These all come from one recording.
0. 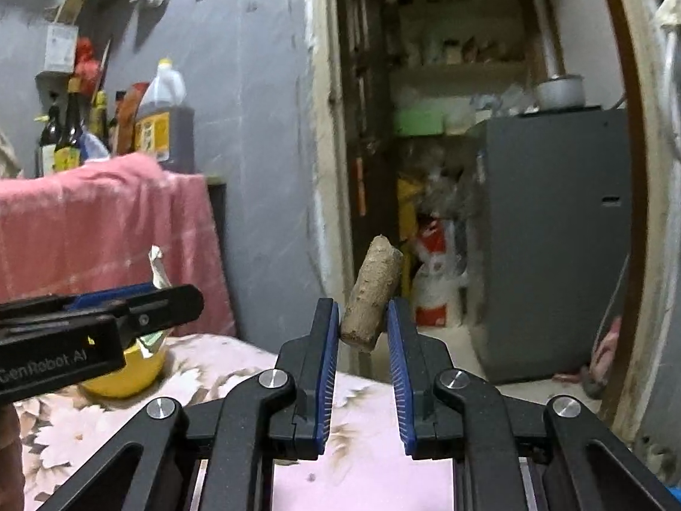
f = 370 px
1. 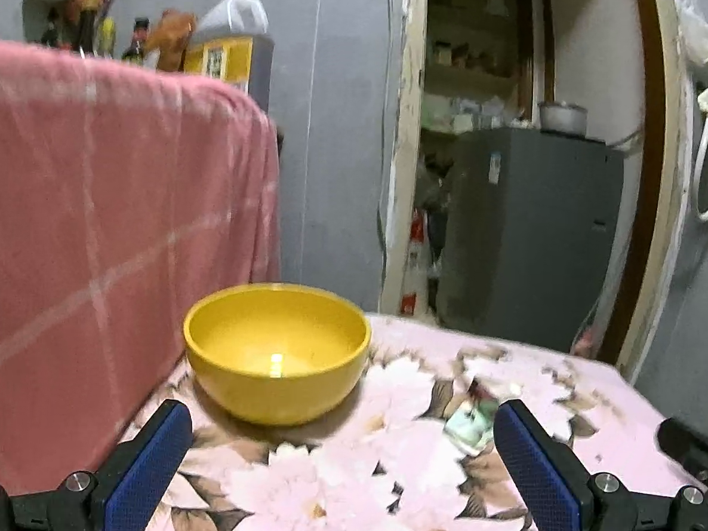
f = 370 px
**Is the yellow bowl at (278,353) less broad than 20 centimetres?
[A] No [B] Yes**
B

